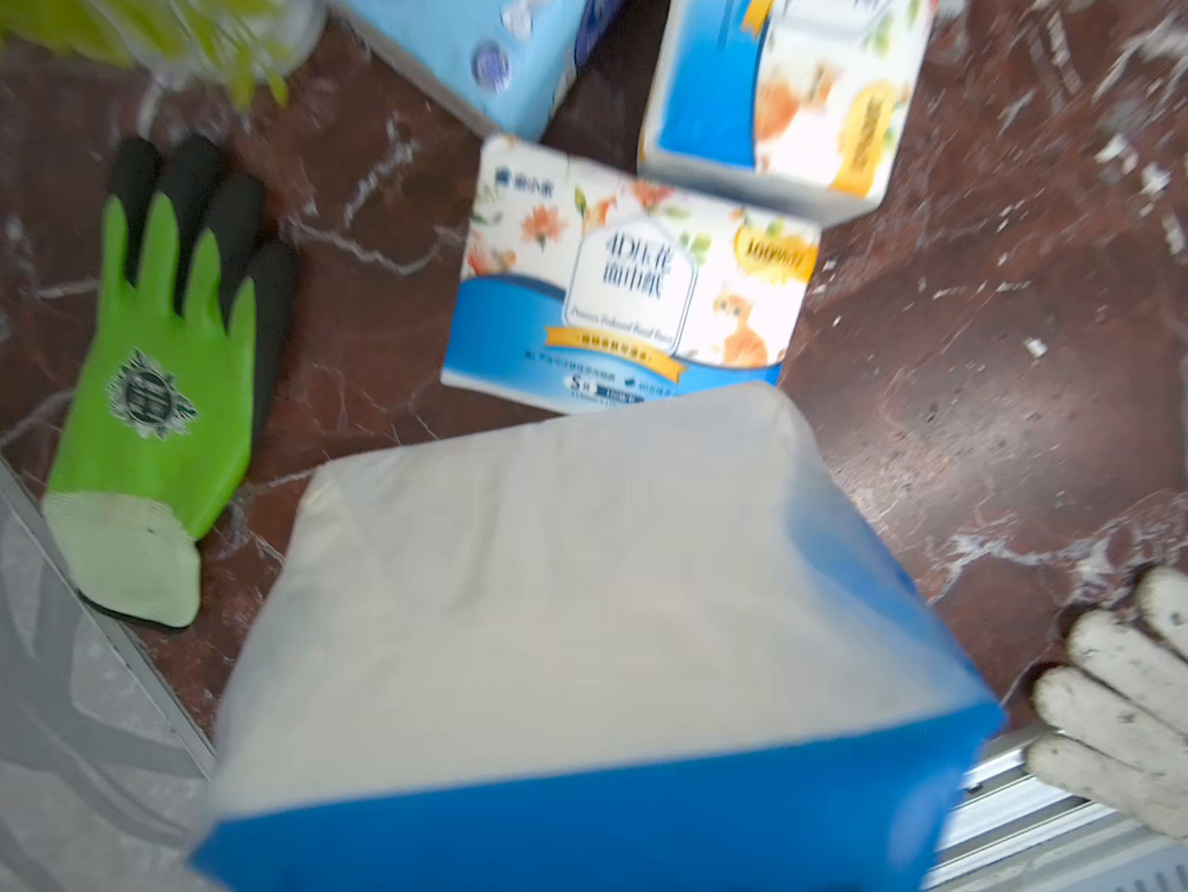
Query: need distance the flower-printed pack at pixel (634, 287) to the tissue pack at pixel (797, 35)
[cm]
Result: about 9.5 centimetres
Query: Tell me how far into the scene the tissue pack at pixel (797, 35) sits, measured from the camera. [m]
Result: about 0.179 metres
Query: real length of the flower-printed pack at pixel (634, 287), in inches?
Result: about 5.0 inches
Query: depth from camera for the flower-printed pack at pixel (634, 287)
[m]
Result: about 0.196 metres
